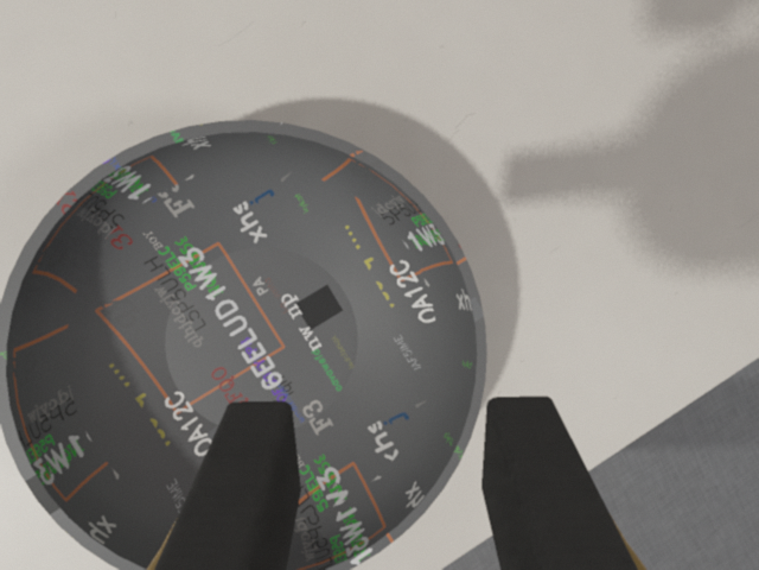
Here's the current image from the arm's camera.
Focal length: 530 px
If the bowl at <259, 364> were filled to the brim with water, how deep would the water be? 2.0 inches.
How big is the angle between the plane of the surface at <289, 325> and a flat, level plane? 0°.
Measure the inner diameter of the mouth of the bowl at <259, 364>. 6.7 inches.
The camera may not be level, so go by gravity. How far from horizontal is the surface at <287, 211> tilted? 33°.
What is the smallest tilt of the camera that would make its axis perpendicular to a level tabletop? 11°.
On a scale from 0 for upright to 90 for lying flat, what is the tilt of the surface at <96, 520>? 6°.
